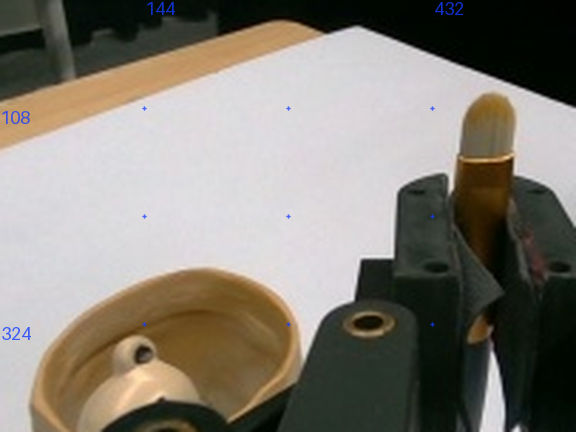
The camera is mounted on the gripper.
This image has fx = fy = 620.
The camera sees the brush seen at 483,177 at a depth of 9.6 cm.
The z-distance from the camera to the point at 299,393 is 6.2 cm.
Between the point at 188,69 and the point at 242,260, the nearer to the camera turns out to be the point at 242,260.
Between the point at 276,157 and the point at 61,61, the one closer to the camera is the point at 276,157.
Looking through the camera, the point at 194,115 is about 47.9 cm away.
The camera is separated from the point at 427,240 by 8.6 cm.
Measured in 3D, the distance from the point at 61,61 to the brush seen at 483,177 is 176.6 cm.
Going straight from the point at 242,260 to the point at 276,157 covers 10.8 cm.
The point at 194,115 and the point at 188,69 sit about 12.4 cm from each other.
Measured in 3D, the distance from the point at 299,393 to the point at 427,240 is 3.3 cm.
